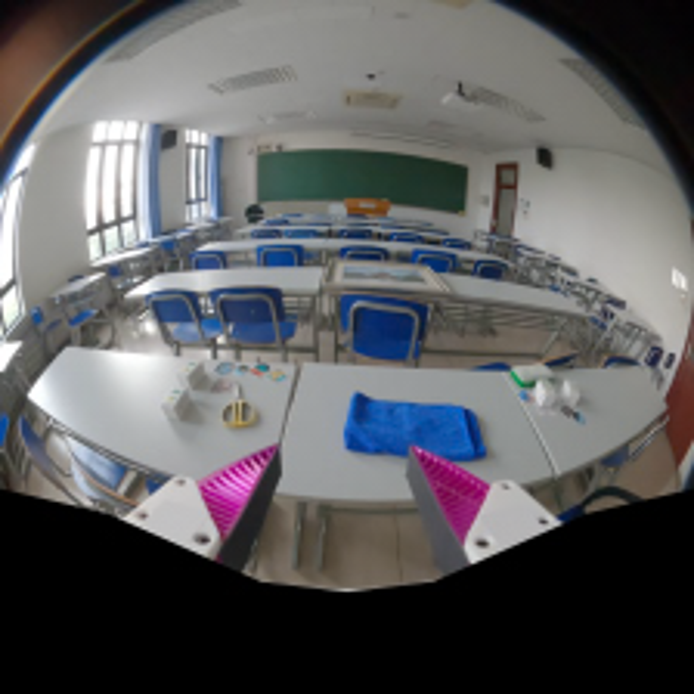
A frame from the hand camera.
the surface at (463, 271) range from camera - 2539 millimetres
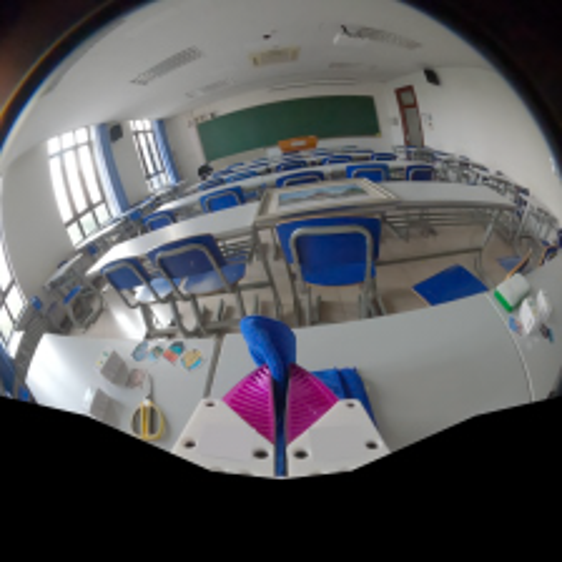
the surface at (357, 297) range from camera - 1548 millimetres
